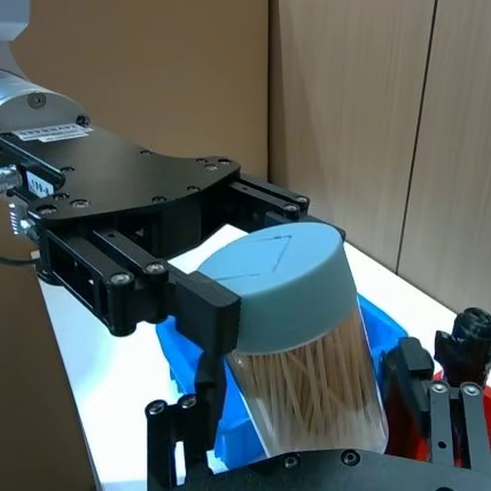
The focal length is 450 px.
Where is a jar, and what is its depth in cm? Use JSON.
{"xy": [301, 359], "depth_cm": 13.4}
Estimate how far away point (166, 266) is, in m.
0.131
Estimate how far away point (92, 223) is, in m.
0.145
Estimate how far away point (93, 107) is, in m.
0.742
